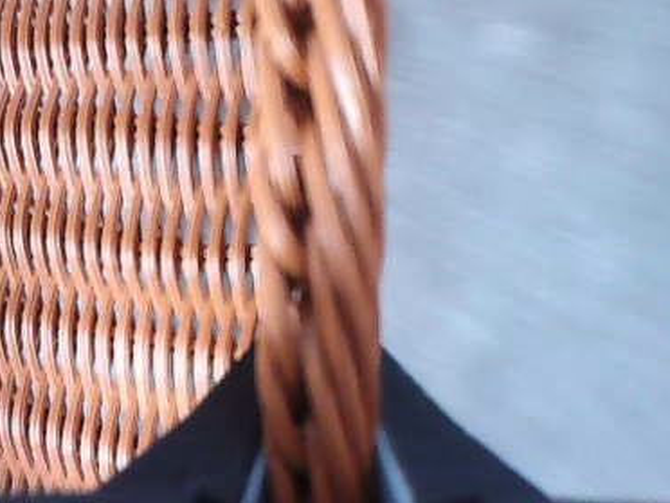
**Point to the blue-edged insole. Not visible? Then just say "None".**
None

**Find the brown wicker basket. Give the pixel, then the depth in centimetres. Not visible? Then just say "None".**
316,152, 9 centimetres

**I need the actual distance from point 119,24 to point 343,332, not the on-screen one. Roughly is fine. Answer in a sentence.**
I get 13 centimetres.

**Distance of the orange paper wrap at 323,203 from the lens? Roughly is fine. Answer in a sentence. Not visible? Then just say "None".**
None

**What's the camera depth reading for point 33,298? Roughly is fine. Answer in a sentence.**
The camera is 21 centimetres from point 33,298.

